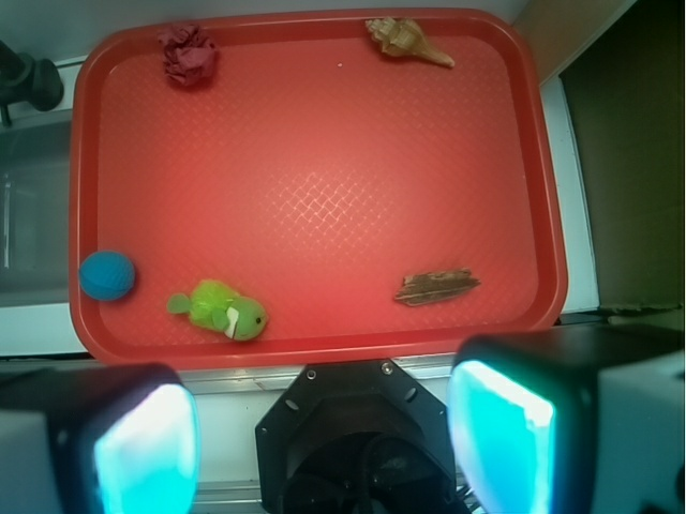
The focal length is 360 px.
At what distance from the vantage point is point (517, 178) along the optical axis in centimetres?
30.7

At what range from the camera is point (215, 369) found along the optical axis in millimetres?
289

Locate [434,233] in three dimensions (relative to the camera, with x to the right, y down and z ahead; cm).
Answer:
(9.3, -2.4, 30.2)

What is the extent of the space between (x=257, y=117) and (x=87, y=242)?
0.590 ft

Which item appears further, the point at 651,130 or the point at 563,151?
the point at 563,151

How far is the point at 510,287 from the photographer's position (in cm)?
29.9

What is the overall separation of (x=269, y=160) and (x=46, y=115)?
21.9cm

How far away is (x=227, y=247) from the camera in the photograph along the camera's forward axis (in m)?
0.297

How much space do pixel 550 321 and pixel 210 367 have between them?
0.910 feet

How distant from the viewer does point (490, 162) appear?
308mm

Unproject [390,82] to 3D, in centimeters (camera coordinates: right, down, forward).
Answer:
(5.8, -16.1, 31.2)

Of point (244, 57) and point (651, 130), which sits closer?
point (651, 130)

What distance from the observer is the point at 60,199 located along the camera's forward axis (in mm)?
300

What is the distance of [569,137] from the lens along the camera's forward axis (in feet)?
1.019

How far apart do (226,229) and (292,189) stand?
6.5cm

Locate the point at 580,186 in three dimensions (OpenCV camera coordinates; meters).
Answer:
(0.231, -0.068, 0.307)

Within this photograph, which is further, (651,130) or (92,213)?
(92,213)

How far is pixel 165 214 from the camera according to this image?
299 millimetres

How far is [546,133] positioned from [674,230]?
0.127 metres

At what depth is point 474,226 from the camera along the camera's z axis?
0.303 meters

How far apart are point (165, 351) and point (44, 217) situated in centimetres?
16.6
